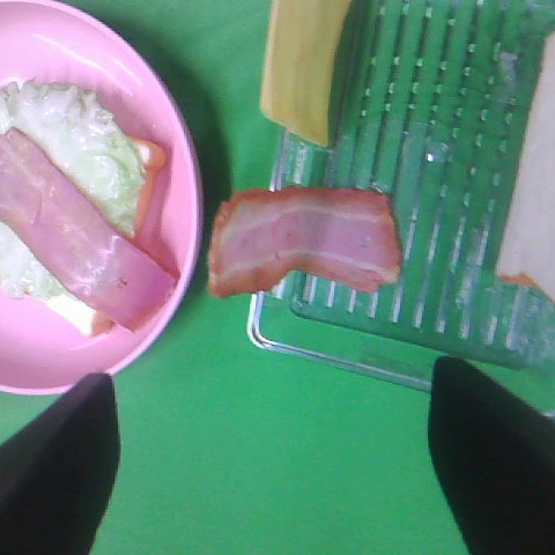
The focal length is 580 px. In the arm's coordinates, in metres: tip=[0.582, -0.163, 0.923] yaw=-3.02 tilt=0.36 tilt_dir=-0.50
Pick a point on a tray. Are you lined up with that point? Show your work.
Tray: at (438, 74)
Where the gripper would land: (356, 266)
Offset right in the picture ~ 0.034 m
Offset up in the picture ~ 0.093 m
Picture right, in the arm's axes = (cos(yaw), sin(yaw)) = (cos(-3.02), sin(-3.02)) = (-0.993, -0.121)
Picture up, in the arm's axes = (-sin(yaw), cos(yaw)) = (0.121, -0.993)
Move = offset right * picture right + offset up * picture up = 0.034 * (-0.993, -0.121) + 0.093 * (0.121, -0.993) = (-0.023, -0.096) m
Target = tip + move = (0.582, -0.163) + (-0.023, -0.096) = (0.559, -0.259) m
Distance to move = sqrt((-0.023)**2 + (-0.096)**2) = 0.099 m
Lined up (within 0.02 m)? 0.099 >= 0.02, so no
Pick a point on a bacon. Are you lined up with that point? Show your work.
Bacon: at (333, 234)
Where the gripper would land: (356, 266)
Offset right in the picture ~ -0.012 m
Offset up in the picture ~ 0.016 m
Picture right, in the arm's axes = (cos(yaw), sin(yaw)) = (cos(-3.02), sin(-3.02)) = (-0.993, -0.121)
Picture up, in the arm's axes = (-sin(yaw), cos(yaw)) = (0.121, -0.993)
Move = offset right * picture right + offset up * picture up = -0.012 * (-0.993, -0.121) + 0.016 * (0.121, -0.993) = (0.014, -0.014) m
Target = tip + move = (0.582, -0.163) + (0.014, -0.014) = (0.596, -0.177) m
Distance to move = sqrt(0.014**2 + (-0.014)**2) = 0.01980 m
Lined up (within 0.02 m)? 0.01980 < 0.02, so yes
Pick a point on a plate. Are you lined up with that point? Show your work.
Plate: at (6, 343)
Where the gripper would land: (356, 266)
Offset right in the picture ~ -0.199 m
Offset up in the picture ~ -0.055 m
Picture right, in the arm's axes = (cos(yaw), sin(yaw)) = (cos(-3.02), sin(-3.02)) = (-0.993, -0.121)
Picture up, in the arm's axes = (-sin(yaw), cos(yaw)) = (0.121, -0.993)
Move = offset right * picture right + offset up * picture up = -0.199 * (-0.993, -0.121) + (-0.055) * (0.121, -0.993) = (0.191, 0.079) m
Target = tip + move = (0.582, -0.163) + (0.191, 0.079) = (0.773, -0.084) m
Distance to move = sqrt(0.191**2 + 0.079**2) = 0.207 m
Lined up (within 0.02 m)? 0.207 >= 0.02, so no
